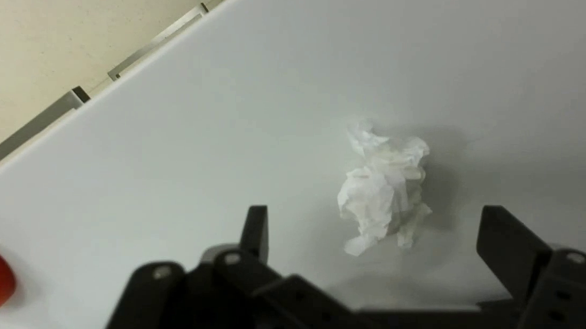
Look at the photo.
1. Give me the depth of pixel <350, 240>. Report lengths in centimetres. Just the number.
23
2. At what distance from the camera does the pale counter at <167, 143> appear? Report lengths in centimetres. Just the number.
22
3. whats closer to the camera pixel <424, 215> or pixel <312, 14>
pixel <312, 14>
